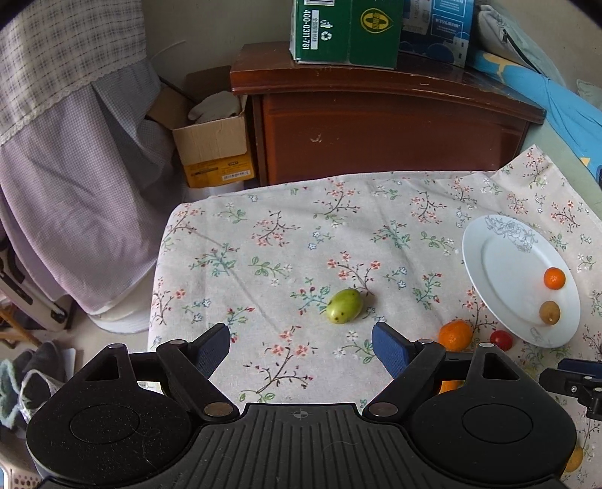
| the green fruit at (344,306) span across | 3.6 cm |
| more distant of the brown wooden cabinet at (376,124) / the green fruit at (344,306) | the brown wooden cabinet |
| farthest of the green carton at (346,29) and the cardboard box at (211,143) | the cardboard box |
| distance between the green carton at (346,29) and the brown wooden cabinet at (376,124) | 13.2 cm |
